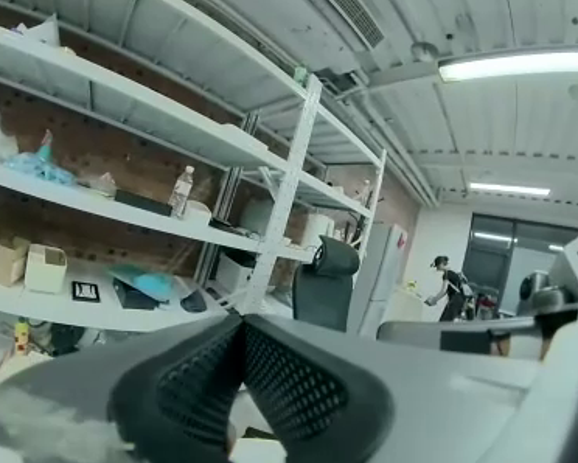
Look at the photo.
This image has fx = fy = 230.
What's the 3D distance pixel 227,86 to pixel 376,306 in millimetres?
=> roughly 2483 millimetres
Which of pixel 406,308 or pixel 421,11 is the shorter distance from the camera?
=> pixel 421,11
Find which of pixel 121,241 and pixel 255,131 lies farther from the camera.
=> pixel 255,131
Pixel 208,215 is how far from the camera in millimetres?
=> roughly 888 millimetres
